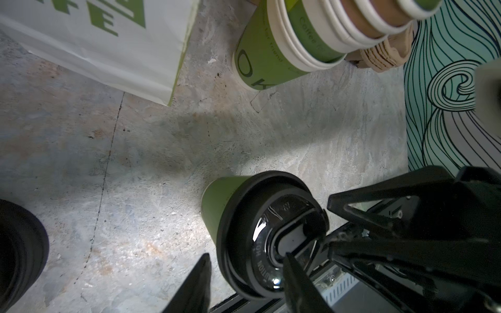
What distance lies between the black lid at (271, 233) and the tips of the gripper, in cm? Number only.
2.3
